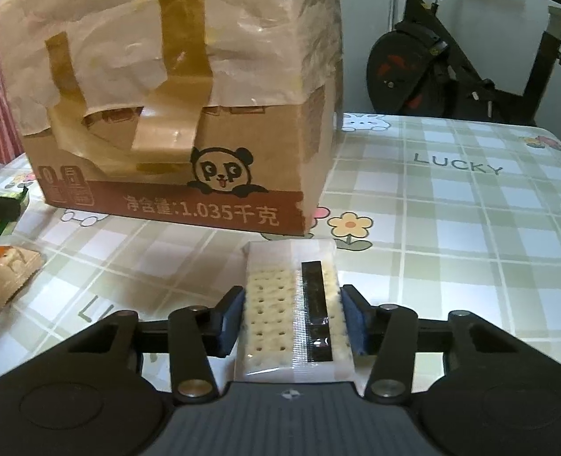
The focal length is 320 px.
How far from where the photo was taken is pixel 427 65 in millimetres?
1007

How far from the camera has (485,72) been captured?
102.8cm

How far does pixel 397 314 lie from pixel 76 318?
0.609 ft

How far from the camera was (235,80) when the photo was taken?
157 millimetres

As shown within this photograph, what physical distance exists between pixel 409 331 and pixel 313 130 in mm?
144

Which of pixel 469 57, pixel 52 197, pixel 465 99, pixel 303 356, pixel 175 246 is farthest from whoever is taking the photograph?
pixel 469 57

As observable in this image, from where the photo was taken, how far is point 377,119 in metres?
0.384

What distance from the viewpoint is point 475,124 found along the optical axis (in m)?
0.360

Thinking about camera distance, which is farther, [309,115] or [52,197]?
[52,197]

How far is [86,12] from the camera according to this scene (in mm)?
146

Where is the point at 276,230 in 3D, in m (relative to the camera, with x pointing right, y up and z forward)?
(-0.003, -0.001, 0.214)

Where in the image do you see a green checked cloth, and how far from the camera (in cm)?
(470,229), 20.0 cm

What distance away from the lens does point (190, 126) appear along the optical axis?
5.48 inches

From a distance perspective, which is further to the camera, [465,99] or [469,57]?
[469,57]

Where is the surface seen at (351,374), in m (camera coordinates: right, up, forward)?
(0.023, -0.050, 0.102)

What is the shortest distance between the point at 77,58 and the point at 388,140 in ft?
0.981

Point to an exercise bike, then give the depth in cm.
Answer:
(434, 27), 93.1 cm

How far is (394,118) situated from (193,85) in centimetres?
30.2

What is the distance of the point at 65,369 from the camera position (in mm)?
55
